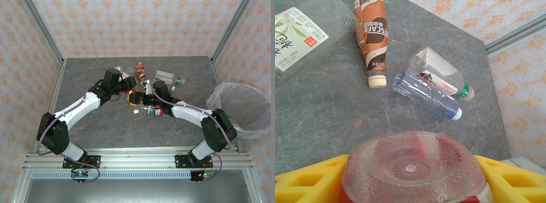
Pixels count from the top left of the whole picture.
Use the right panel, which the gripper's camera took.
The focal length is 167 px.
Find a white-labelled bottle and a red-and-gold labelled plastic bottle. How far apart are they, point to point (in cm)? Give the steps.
White-labelled bottle: pixel (300, 33), depth ≈ 21.4 cm
Red-and-gold labelled plastic bottle: pixel (411, 163), depth ≈ 7.6 cm
Difference across the image ≈ 18.3 cm
Depth difference = 21.4 - 7.6 = 13.8 cm
Total distance = √(difference across the image² + depth difference²) = √(18.3² + 13.8²) = 22.9 cm
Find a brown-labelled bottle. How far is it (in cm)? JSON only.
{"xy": [373, 38], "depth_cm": 28.6}
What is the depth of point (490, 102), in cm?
59.5
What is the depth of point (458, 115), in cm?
39.2
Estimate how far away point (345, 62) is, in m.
0.297
